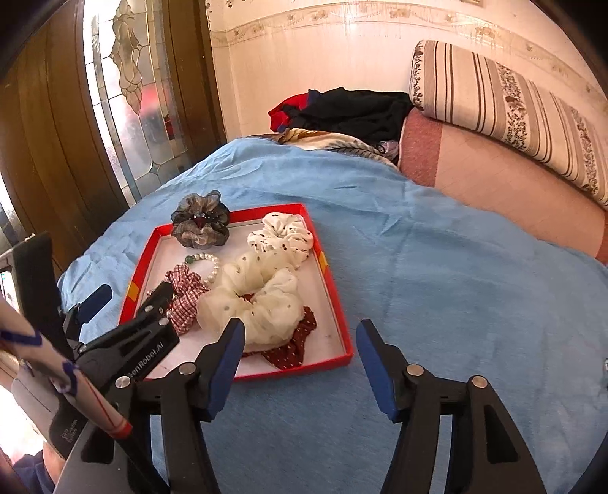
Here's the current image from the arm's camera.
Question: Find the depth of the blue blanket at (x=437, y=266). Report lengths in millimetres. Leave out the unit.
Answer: 299

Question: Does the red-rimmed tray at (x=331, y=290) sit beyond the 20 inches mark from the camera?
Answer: nope

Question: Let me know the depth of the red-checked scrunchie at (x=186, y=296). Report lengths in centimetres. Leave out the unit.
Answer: 23.8

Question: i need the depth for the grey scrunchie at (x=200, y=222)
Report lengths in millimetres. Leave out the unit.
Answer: 315

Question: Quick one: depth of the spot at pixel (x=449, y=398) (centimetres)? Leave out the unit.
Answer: 6.0

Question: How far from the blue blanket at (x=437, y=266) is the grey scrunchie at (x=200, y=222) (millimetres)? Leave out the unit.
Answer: 352

